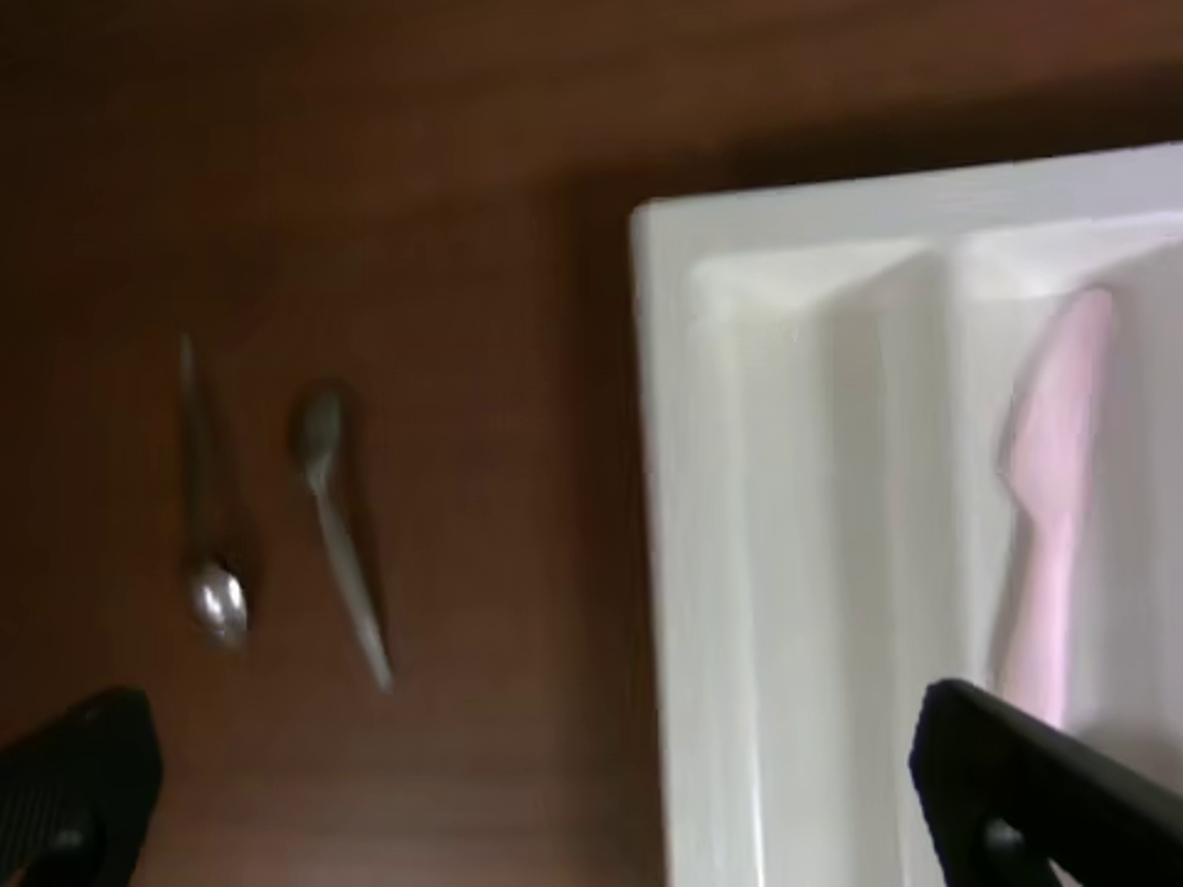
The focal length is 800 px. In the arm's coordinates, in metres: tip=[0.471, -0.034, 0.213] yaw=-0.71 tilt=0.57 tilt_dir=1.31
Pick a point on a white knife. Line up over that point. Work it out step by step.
White knife: at (1051, 503)
Where the gripper would land: (679, 576)
Gap right in the picture ≈ 0.123 m
Gap up in the picture ≈ 0.025 m
Picture right, in the arm's axes = (cos(yaw), sin(yaw)) = (cos(-0.71), sin(-0.71)) = (0.758, -0.652)
Picture up, in the arm's axes = (-sin(yaw), cos(yaw)) = (0.652, 0.758)
Move = gap right × picture right + gap up × picture up = 0.123 × (0.758, -0.652) + 0.025 × (0.652, 0.758) = (0.110, -0.061) m
Target = tip + move = (0.471, -0.034) + (0.110, -0.061) = (0.581, -0.095) m
Length of the move = √(0.110² + (-0.061)²) = 0.126 m
Lined up before the move (within 0.02 m)? 0.126 ≥ 0.02, so no
